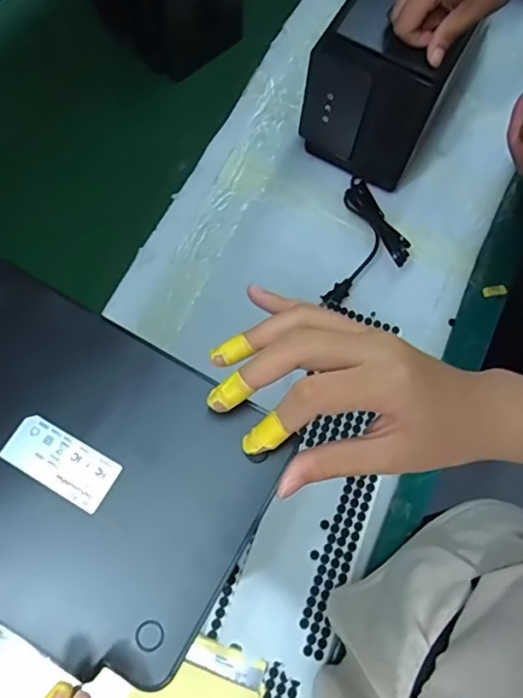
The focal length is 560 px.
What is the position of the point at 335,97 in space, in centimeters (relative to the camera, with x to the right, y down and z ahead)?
(8.4, -28.3, 62.8)

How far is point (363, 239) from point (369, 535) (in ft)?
1.131

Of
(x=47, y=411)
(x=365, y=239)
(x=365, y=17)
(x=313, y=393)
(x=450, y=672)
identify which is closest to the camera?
(x=313, y=393)

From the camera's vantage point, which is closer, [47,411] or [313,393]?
[313,393]

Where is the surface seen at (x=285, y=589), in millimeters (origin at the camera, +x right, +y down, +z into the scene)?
(24, 249, 574)

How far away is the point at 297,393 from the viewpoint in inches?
9.74

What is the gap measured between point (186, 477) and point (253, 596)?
0.361 meters

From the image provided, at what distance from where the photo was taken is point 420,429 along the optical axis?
10.45 inches

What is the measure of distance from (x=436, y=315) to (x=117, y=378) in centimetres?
49.6

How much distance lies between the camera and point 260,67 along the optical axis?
2.538 feet

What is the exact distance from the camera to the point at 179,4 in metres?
0.687

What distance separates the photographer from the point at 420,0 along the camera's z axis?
1.667 ft

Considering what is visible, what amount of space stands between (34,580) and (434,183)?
675 millimetres

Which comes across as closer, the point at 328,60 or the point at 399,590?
the point at 399,590

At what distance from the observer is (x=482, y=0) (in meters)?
0.501

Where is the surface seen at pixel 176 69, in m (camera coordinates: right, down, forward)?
(-0.119, -0.390, 0.776)

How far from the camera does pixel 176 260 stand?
682mm

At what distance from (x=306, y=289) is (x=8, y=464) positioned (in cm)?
45.6

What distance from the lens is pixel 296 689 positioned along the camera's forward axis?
1.789 feet

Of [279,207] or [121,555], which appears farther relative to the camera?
[279,207]

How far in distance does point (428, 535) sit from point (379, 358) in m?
0.343

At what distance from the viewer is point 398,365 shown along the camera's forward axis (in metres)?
0.253

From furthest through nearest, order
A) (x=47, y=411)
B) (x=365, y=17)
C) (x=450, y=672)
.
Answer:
(x=365, y=17)
(x=450, y=672)
(x=47, y=411)
